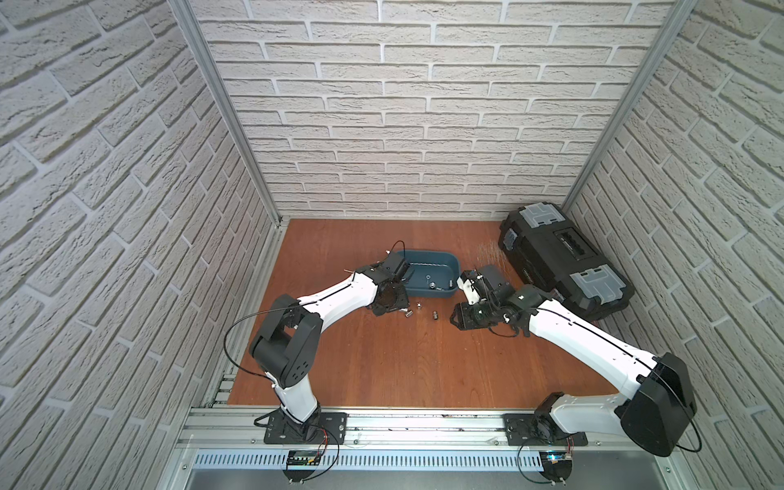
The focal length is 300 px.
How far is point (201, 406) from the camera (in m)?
0.825
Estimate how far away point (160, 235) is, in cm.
66.3
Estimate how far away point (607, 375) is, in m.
0.464
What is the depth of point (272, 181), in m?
1.128
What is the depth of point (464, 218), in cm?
125.6
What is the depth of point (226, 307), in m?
0.932
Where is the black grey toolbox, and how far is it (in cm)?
(544, 248), 93.0 cm
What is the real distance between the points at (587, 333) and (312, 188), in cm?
101.1
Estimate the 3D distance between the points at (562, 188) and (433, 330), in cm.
75.0
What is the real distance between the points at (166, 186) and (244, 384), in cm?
55.3
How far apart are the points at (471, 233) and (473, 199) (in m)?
0.137
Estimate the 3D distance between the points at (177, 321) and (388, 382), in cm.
55.8
